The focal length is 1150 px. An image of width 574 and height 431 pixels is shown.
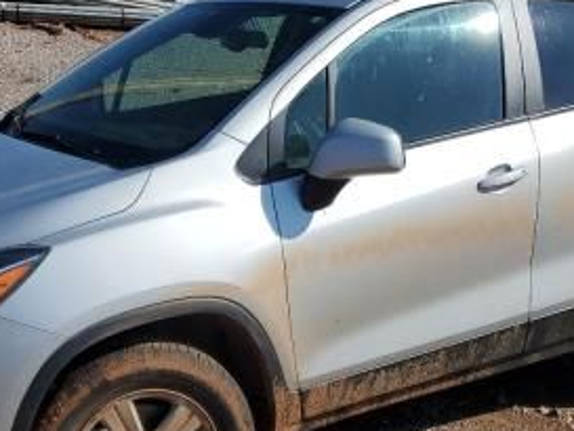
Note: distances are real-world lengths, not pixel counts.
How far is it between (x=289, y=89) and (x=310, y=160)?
0.84ft

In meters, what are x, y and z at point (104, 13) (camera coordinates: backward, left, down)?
(-19.42, 3.07, -3.37)

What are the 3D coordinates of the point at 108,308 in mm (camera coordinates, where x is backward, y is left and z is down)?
(-3322, 519, 268)

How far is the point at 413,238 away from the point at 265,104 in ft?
2.25

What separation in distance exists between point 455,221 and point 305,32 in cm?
84

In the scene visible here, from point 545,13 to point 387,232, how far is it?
4.13 feet

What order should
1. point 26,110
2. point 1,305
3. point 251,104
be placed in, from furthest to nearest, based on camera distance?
point 26,110 → point 251,104 → point 1,305

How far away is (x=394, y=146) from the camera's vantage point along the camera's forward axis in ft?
11.9

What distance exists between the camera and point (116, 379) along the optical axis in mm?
3374

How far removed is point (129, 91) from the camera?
4.46 meters

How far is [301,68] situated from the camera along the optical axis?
391cm

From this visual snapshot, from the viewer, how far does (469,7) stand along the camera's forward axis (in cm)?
437

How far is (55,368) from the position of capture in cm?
326

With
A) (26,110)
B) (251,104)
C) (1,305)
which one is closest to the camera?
(1,305)

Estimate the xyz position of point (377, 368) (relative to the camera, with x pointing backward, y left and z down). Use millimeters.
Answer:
(-4017, -314, 535)

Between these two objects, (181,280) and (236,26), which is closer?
(181,280)

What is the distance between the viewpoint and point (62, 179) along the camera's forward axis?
3617 mm

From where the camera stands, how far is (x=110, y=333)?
334cm

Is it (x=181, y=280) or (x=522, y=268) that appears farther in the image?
(x=522, y=268)

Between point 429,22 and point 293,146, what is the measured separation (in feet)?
2.67

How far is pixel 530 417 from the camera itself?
16.1 feet

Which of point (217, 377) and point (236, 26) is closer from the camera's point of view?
point (217, 377)

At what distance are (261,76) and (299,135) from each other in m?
0.28
